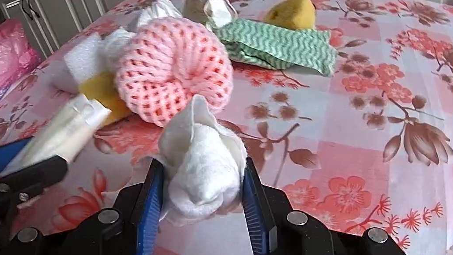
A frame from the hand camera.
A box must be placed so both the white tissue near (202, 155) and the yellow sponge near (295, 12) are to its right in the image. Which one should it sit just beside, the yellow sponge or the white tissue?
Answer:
the white tissue
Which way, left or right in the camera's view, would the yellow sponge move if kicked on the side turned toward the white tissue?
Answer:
right
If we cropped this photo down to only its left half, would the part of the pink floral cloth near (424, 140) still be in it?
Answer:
no
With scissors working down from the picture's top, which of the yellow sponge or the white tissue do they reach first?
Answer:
the yellow sponge
